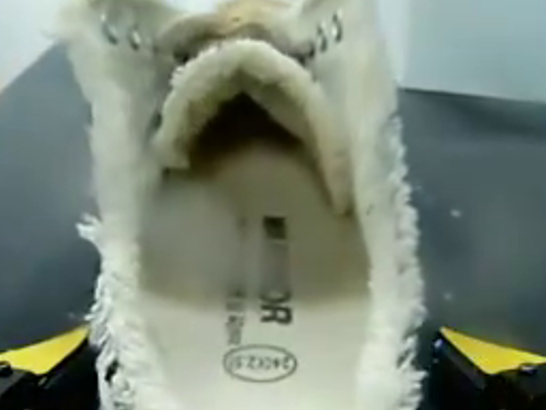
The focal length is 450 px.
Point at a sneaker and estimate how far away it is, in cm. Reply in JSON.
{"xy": [252, 314], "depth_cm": 11.1}
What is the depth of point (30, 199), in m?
0.202
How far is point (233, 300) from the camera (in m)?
0.115
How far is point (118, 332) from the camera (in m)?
0.077
